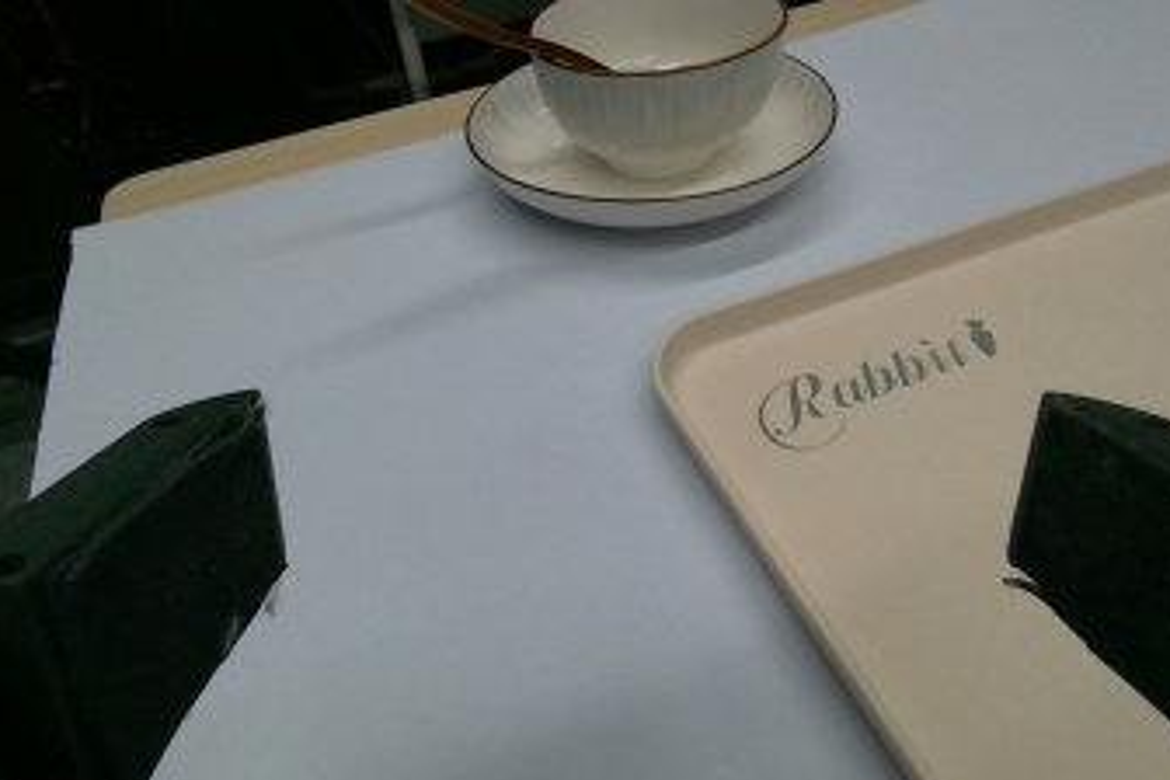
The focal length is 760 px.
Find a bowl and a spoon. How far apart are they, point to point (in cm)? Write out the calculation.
Bowl: at (649, 113), depth ~ 31.1 cm
Spoon: at (569, 53), depth ~ 31.9 cm
Offset across the image ~ 4.4 cm
Depth offset = 31.9 - 31.1 = 0.8 cm
Distance = sqrt(offset across the image**2 + depth offset**2) = sqrt(4.4**2 + 0.8**2) = 4.5 cm
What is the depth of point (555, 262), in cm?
34.1
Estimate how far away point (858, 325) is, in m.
0.291
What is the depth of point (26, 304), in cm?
137.2
